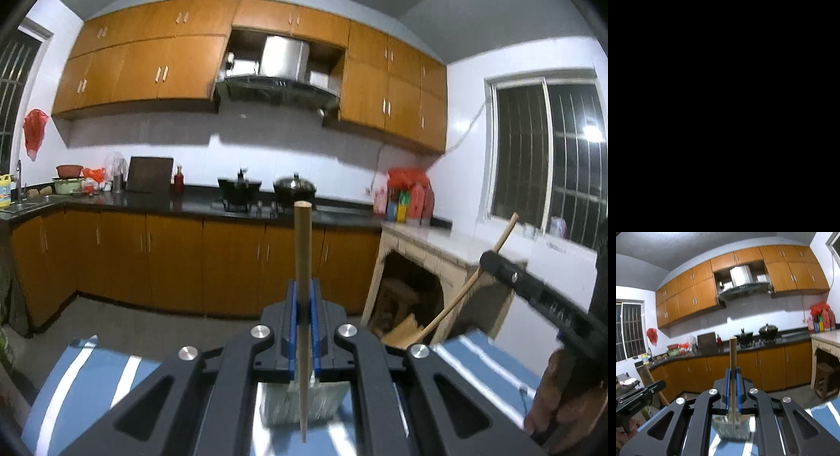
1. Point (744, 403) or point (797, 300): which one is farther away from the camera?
Point (797, 300)
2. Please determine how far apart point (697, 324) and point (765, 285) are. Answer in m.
1.54 meters
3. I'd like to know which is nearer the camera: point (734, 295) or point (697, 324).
Point (734, 295)
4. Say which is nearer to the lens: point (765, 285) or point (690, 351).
Point (765, 285)
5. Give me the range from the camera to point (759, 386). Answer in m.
1.44 meters
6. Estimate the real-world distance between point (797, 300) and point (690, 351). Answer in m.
2.38 meters
